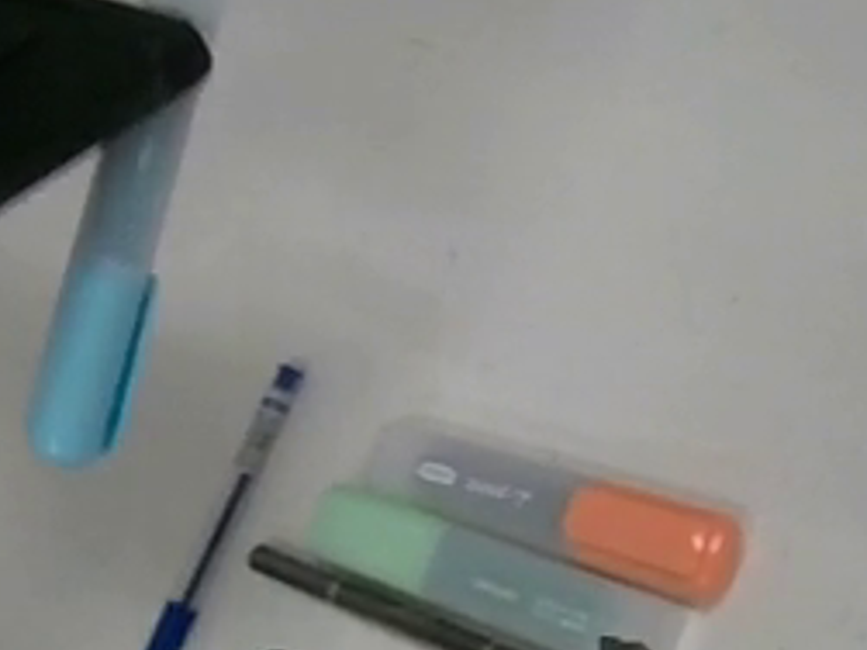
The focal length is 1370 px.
the orange-capped highlighter at (661, 544)/the blue pen at (177, 617) farther from lens ... blue pen
the orange-capped highlighter at (661, 544) breadth (mm) ... 25
distance the blue pen at (177, 617) to the orange-capped highlighter at (661, 544) (mm) ... 170
